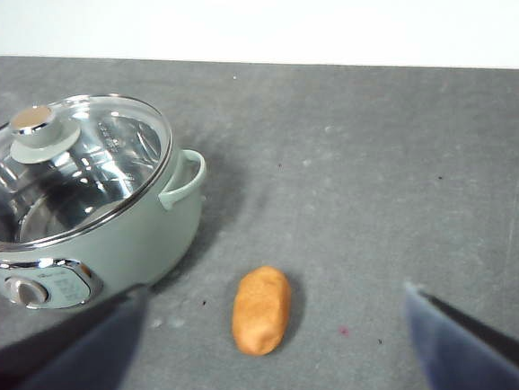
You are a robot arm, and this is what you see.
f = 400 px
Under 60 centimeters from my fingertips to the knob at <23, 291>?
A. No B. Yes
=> B
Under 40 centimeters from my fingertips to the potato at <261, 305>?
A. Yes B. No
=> A
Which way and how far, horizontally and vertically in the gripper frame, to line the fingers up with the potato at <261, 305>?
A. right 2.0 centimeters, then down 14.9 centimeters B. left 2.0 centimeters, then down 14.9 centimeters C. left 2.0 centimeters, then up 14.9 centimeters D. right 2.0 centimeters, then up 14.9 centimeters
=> B
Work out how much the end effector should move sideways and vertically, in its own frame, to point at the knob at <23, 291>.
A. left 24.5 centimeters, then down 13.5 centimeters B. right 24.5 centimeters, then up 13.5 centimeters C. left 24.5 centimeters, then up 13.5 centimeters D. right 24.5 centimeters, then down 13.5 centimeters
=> A
